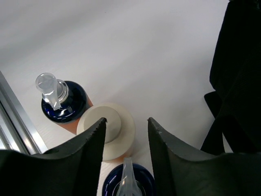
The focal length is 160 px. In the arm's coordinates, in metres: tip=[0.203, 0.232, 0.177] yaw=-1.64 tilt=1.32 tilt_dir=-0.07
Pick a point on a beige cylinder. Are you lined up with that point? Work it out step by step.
Beige cylinder: pixel (108, 130)
Spot straight below the gripper: (126, 129)
Gap right in the image ~ -0.019 m
Gap up in the image ~ -0.005 m
Image right, in the arm's axes = (cos(yaw), sin(yaw)) = (cos(-1.64), sin(-1.64)) = (-0.069, -0.998)
Image up, in the arm's axes = (-sin(yaw), cos(yaw)) = (0.998, -0.069)
Move = gap right * image right + gap up * image up = -0.019 * (-0.069, -0.998) + (-0.005) * (0.998, -0.069) = (-0.004, 0.019) m
New position = tip + move = (0.203, 0.232) + (-0.004, 0.019) = (0.199, 0.251) m
Length of the move = sqrt((-0.004)**2 + 0.019**2) = 0.019 m
Lined up (within 0.02 m)? 0.019 < 0.02, so yes
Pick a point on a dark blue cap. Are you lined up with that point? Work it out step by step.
Dark blue cap: pixel (63, 102)
Spot straight below the gripper: (126, 129)
Gap right in the image ~ -0.070 m
Gap up in the image ~ 0.025 m
Image right, in the arm's axes = (cos(yaw), sin(yaw)) = (cos(-1.64), sin(-1.64)) = (-0.069, -0.998)
Image up, in the arm's axes = (-sin(yaw), cos(yaw)) = (0.998, -0.069)
Move = gap right * image right + gap up * image up = -0.070 * (-0.069, -0.998) + 0.025 * (0.998, -0.069) = (0.030, 0.068) m
New position = tip + move = (0.203, 0.232) + (0.030, 0.068) = (0.233, 0.300) m
Length of the move = sqrt(0.030**2 + 0.068**2) = 0.074 m
Lined up (within 0.02 m)? 0.074 >= 0.02, so no
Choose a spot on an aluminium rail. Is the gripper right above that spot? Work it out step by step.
Aluminium rail: pixel (16, 118)
Spot straight below the gripper: (126, 129)
Gap right in the image ~ -0.225 m
Gap up in the image ~ 0.057 m
Image right, in the arm's axes = (cos(yaw), sin(yaw)) = (cos(-1.64), sin(-1.64)) = (-0.069, -0.998)
Image up, in the arm's axes = (-sin(yaw), cos(yaw)) = (0.998, -0.069)
Move = gap right * image right + gap up * image up = -0.225 * (-0.069, -0.998) + 0.057 * (0.998, -0.069) = (0.072, 0.221) m
New position = tip + move = (0.203, 0.232) + (0.072, 0.221) = (0.275, 0.453) m
Length of the move = sqrt(0.072**2 + 0.221**2) = 0.232 m
Lined up (within 0.02 m)? 0.232 >= 0.02, so no
